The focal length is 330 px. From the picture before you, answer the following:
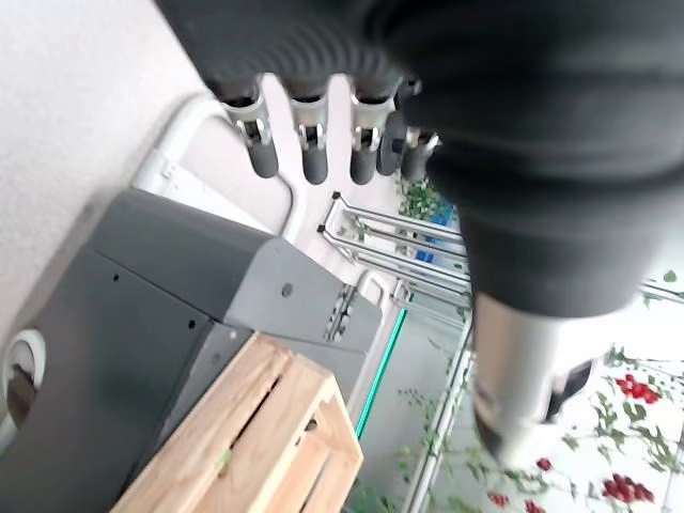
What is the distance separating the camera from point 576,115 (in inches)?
1.75

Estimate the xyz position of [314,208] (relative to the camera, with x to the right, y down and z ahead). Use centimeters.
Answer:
(-11.5, -22.8, 115.8)

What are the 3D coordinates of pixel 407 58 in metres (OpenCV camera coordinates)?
(0.010, -0.038, 0.059)

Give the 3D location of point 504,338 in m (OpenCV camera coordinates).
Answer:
(0.033, 0.014, 0.071)

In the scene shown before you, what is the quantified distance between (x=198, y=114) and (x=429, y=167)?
2.218 ft

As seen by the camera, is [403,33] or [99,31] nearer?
[403,33]

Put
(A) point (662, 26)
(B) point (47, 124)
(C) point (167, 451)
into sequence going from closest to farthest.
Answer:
(A) point (662, 26) → (C) point (167, 451) → (B) point (47, 124)

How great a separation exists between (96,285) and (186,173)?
28.5 cm

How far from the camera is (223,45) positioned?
0.072m

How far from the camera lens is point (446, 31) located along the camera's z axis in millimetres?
50

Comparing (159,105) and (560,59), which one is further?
(159,105)

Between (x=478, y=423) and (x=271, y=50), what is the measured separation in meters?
0.105

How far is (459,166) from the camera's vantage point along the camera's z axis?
62 millimetres

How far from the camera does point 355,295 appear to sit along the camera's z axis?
0.673 metres

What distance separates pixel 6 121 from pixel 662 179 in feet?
2.071

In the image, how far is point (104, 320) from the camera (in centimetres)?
41.1

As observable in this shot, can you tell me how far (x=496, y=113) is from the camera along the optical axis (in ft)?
0.164

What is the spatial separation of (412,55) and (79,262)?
56.6 cm

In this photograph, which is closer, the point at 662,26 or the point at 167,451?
the point at 662,26

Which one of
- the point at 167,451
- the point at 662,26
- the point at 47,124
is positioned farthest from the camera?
the point at 47,124

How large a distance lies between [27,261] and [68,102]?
23.3 centimetres

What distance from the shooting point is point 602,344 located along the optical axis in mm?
66

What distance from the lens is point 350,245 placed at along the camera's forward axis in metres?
1.304
